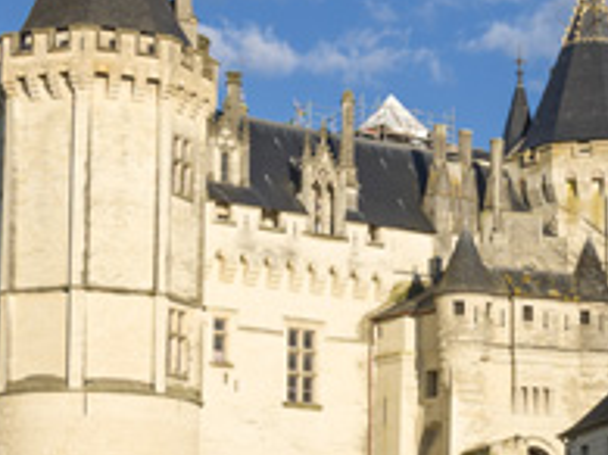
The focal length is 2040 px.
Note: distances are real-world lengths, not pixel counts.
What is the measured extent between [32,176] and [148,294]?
13.4 ft

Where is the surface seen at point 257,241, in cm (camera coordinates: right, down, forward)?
(-137, 41, 6003)

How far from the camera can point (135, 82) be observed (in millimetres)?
51085

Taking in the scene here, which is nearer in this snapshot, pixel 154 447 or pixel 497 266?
pixel 154 447

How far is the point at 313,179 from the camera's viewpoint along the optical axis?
206ft

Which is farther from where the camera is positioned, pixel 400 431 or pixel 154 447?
pixel 400 431

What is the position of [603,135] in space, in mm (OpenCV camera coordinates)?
(9454, -2908, 64257)

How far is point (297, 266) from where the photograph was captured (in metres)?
60.9

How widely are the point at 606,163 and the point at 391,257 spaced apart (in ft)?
24.3

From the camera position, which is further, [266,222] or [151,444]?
[266,222]

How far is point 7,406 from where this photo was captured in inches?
1956

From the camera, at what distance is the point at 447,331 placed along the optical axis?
191 ft

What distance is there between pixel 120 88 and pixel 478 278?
13.5 metres

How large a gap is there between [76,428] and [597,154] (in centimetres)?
2225

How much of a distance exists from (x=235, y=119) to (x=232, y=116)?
152 millimetres

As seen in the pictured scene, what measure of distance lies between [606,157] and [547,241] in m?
3.29

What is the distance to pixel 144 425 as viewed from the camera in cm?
4965

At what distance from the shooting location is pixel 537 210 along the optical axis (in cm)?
6481

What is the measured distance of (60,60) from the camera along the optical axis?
50.8 meters

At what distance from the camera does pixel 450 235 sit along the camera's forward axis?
6430 centimetres

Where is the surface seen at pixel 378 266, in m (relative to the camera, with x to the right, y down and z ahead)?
(2.31, 1.20, 62.92)
